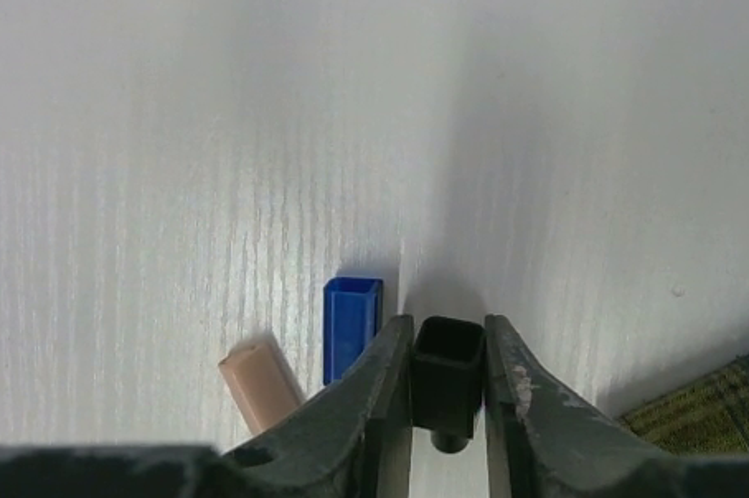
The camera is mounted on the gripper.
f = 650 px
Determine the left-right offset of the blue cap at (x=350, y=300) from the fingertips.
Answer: For the blue cap at (x=350, y=300): 2.1 cm to the left.
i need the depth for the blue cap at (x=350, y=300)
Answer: 13.9 cm, roughly.
